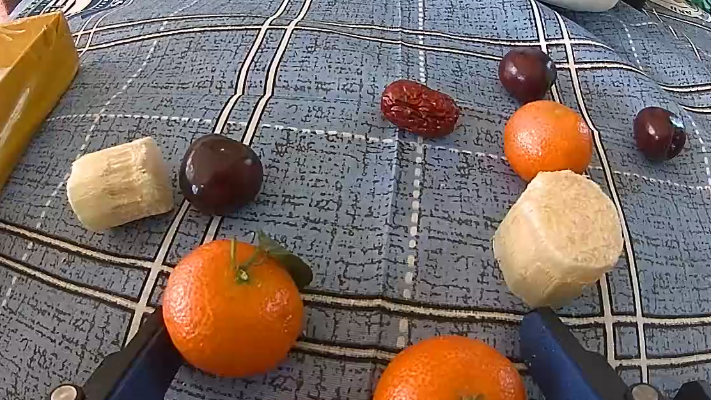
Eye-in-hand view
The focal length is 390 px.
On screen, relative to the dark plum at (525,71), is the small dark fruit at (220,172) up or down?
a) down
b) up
a
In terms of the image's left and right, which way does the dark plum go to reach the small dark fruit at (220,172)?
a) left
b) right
a
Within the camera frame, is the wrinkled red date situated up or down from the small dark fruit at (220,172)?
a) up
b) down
a
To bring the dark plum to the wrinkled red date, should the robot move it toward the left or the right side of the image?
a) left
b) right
a
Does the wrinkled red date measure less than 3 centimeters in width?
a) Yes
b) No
a
